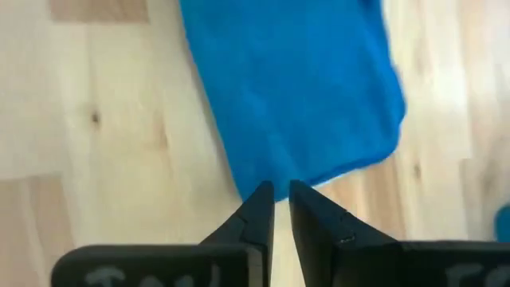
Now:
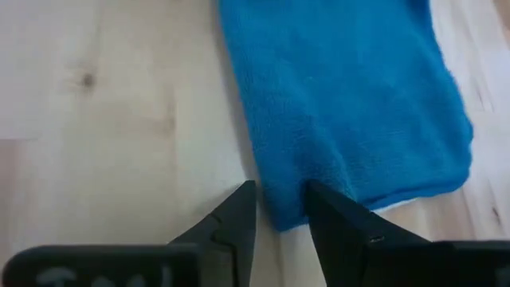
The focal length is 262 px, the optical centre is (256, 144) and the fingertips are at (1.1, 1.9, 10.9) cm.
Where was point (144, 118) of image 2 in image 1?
[144, 141]
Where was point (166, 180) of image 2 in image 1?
[168, 185]
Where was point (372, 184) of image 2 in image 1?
[315, 166]
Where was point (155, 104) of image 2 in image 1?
[150, 128]
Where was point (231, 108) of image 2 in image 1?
[206, 118]
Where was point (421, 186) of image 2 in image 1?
[356, 161]
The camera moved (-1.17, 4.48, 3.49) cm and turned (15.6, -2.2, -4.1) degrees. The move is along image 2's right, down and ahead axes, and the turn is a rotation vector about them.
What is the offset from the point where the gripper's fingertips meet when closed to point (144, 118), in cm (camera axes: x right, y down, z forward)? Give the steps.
Match in image 1: (144, 141)
Lens distortion: small
Corrected for the turn = (144, 141) rotated by (-15.6, 2.2, 4.1) degrees = (150, 205)
Disparity in y = 205 - 118 = 87 px
Pixels from centre = 205 - 144 = 61 px
Depth = (focal length * move down - pixels from centre * move ahead) / disparity = (262 * 4.48 - 61 * 3.49) / 87 = (1173.76 - 212.89) / 87 = 960.87 / 87 = 11.0 cm
Right of the camera = (x - centre x) * depth / focal length = (144 - 256) * 11.0 / 262 = -4.7 cm
Down from the camera = (y - centre y) * depth / focal length = (118 - 144) * 11.0 / 262 = -1.1 cm
Offset = (right, down, depth) - fingertips = (-4.7, -1.1, 11.0) - (1.1, 1.9, 10.9) = (-5.8, -3.0, 0.1) cm
Between the fingers? no
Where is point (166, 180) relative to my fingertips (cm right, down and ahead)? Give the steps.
Match in image 1: (168, 185)
Lens distortion: small
Corrected for the turn = (168, 185) rotated by (-15.6, 2.2, 4.1) degrees = (167, 255)
Disparity in y = 255 - 180 = 75 px
Pixels from centre = 255 - 144 = 111 px
Depth = (focal length * move down - pixels from centre * move ahead) / disparity = (262 * 4.48 - 111 * 3.49) / 75 = (1173.76 - 387.39) / 75 = 786.37 / 75 = 10.5 cm
Right of the camera = (x - centre x) * depth / focal length = (166 - 256) * 10.5 / 262 = -3.6 cm
Down from the camera = (y - centre y) * depth / focal length = (180 - 144) * 10.5 / 262 = 1.4 cm
Offset = (right, down, depth) - fingertips = (-3.6, 1.4, 10.5) - (1.1, 1.9, 10.9) = (-4.7, -0.5, -0.4) cm
Between the fingers? maybe
